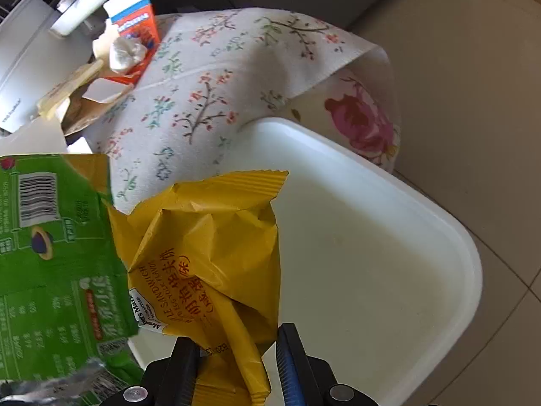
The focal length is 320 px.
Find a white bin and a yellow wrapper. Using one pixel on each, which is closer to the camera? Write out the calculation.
White bin: at (393, 296), depth ≈ 19.3 cm
Yellow wrapper: at (197, 248), depth ≈ 9.0 cm
Depths: 9.0 < 19.3
Closer: yellow wrapper
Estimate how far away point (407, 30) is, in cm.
47.0
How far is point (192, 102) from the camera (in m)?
0.22
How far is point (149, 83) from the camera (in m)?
0.27
